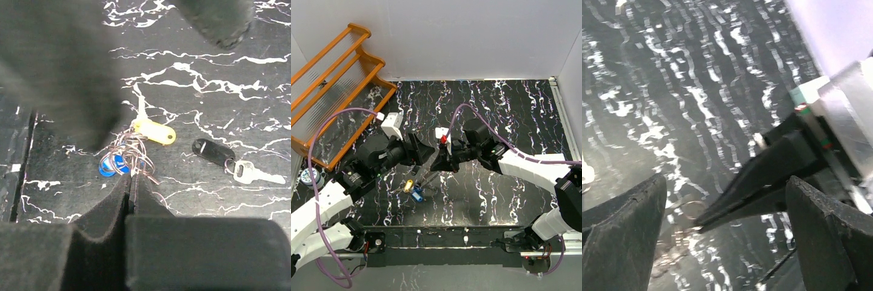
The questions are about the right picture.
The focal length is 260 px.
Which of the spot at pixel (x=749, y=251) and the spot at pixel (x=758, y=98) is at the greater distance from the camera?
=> The spot at pixel (x=758, y=98).
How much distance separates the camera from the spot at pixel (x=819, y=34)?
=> 0.701 metres.
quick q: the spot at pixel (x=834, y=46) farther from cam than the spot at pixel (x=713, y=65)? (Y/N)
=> Y.
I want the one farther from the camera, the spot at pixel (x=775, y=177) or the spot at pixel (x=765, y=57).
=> The spot at pixel (x=765, y=57).
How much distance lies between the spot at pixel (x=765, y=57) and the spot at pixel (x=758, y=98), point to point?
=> 0.114 metres.
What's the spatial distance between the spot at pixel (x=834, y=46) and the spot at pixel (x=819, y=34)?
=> 0.053 metres.
